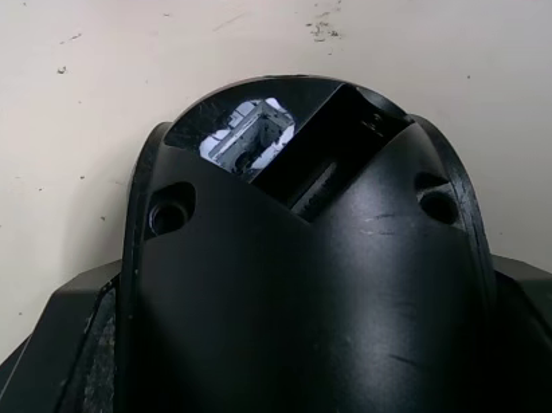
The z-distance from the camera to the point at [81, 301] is 73 mm.
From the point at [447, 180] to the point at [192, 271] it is 45 mm.
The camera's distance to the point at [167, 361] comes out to 72 mm.
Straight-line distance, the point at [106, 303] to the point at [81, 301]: 4 mm.
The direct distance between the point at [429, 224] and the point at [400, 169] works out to 10 mm.
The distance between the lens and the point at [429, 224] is 84 mm.
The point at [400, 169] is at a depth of 88 mm.
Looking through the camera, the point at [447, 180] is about 90 mm away.
